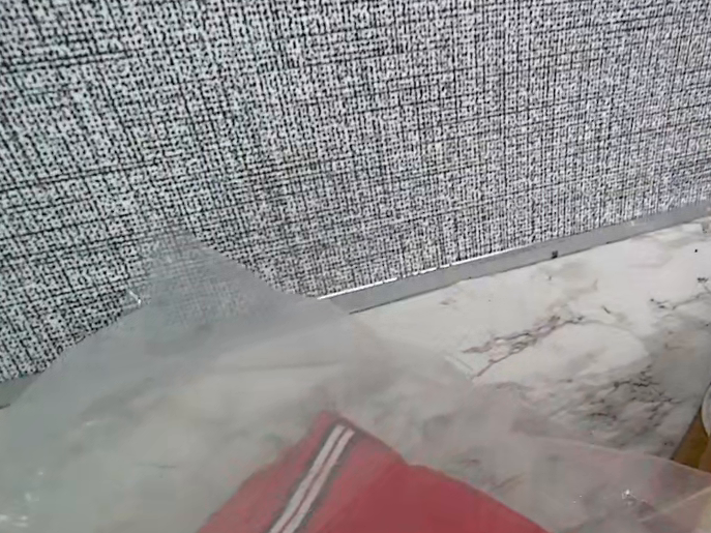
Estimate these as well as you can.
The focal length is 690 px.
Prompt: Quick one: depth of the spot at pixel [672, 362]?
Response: Around 48.0 centimeters.

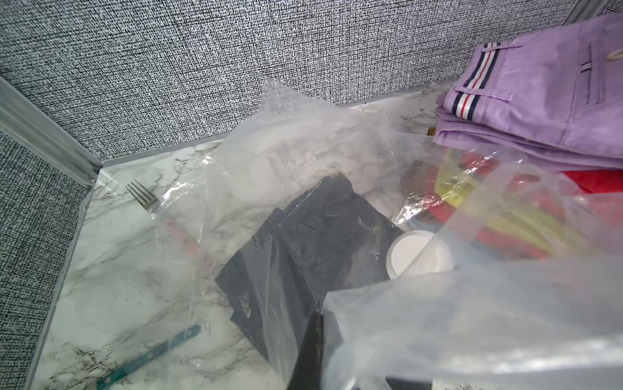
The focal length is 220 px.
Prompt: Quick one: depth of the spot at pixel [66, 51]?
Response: Around 33.4 centimeters.

